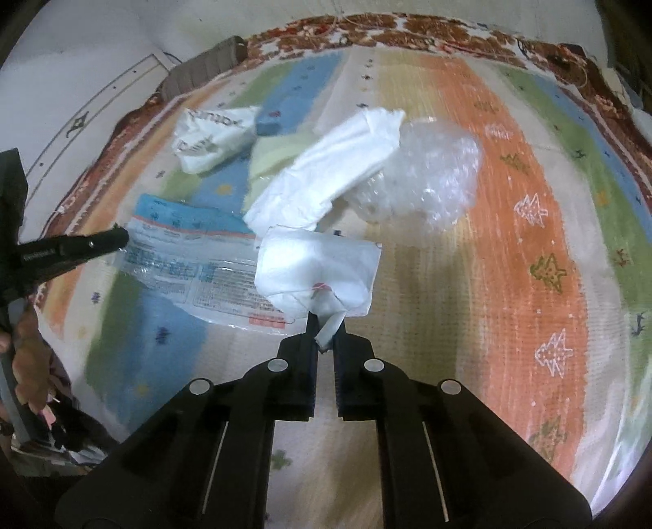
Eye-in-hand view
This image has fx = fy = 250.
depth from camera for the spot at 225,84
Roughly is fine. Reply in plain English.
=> 0.57 meters from the camera.
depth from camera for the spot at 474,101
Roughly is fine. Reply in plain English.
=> 0.28 meters from the camera.
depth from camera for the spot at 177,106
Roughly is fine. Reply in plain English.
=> 0.62 meters from the camera.
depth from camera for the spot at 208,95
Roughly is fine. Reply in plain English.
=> 0.56 meters from the camera.
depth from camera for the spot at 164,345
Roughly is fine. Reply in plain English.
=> 0.19 meters from the camera.
